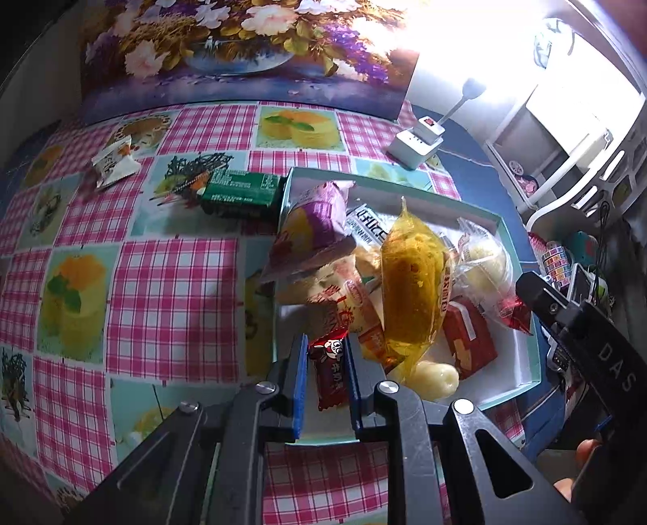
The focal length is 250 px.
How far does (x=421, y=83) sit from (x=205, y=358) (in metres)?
0.612

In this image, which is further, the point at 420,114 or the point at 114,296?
the point at 420,114

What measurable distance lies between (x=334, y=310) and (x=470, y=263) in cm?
13.9

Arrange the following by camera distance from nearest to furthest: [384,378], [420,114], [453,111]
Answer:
[384,378]
[453,111]
[420,114]

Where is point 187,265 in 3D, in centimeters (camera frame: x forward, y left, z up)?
(19.1, 11.6, 1.0)

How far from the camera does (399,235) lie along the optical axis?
15.9 centimetres

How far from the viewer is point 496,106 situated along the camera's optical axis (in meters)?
0.392

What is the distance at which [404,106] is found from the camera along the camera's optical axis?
39.3 centimetres

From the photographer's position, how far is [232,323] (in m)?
0.182

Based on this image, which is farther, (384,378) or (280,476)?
(280,476)

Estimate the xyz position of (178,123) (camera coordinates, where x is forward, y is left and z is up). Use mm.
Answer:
(261, 207, 221)

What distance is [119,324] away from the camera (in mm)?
155

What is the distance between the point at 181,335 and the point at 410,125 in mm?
473

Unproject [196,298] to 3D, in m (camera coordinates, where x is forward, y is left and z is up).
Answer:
(0.182, 0.102, -0.017)

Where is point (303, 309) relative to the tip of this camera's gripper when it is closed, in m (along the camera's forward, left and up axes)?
(0.036, 0.013, 0.013)

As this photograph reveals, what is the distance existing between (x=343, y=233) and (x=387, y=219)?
0.417 feet

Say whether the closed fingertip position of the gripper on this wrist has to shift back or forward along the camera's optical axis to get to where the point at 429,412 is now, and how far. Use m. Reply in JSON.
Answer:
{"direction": "back", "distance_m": 0.065}

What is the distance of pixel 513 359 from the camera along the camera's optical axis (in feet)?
0.736

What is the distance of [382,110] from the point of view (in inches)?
13.65

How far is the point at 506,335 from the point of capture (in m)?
0.235

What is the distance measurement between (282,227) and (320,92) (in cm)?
29.9

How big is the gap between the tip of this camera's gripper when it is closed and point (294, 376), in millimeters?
50

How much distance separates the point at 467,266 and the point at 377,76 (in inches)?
13.08

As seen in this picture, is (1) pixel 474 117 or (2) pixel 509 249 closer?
(2) pixel 509 249

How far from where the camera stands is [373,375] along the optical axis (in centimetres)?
8.5

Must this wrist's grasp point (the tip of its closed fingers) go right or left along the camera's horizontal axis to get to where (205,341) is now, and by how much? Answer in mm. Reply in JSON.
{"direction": "left", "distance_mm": 89}

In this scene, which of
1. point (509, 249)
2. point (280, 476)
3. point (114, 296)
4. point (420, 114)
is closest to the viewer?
point (280, 476)
